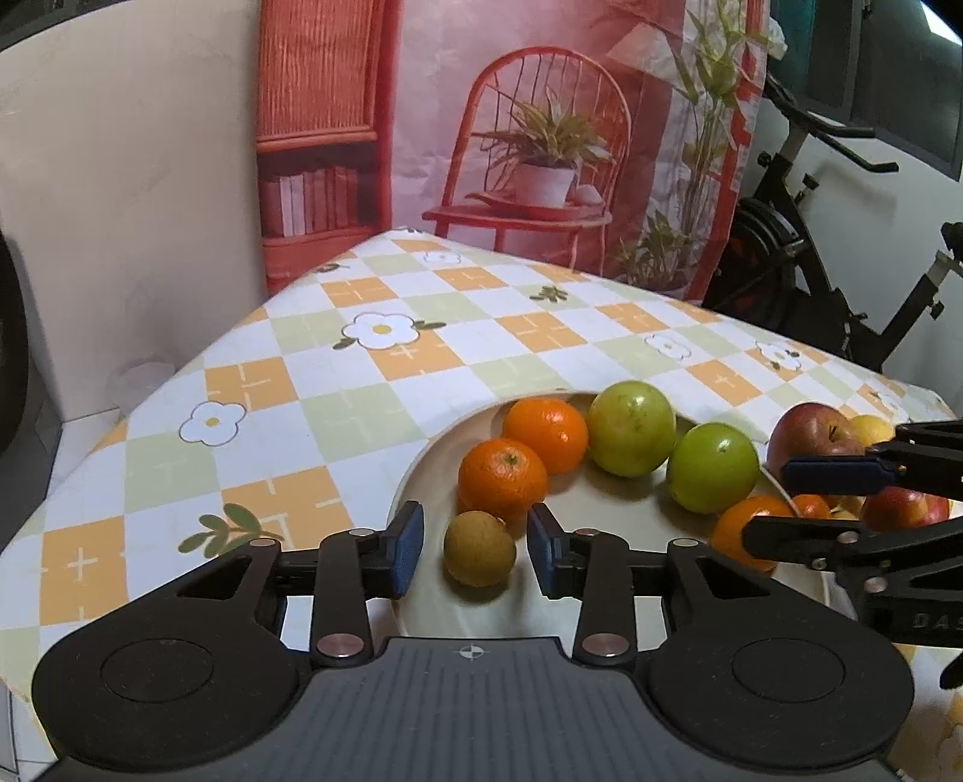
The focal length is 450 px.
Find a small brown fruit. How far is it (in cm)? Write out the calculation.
Position in the image: (479, 548)
Opposite edges: (443, 549), (516, 549)
Size in pixels = 516 - 443 = 73 px
Real size ≈ 2.7 cm
Distance from the camera = focal length · real size / size in pixels = 450 · 2.7 / 73 = 16.6 cm
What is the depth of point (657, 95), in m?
0.763
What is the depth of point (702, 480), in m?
0.183
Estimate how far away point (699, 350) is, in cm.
36.4
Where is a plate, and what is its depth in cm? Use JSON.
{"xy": [433, 481], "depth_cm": 18.8}
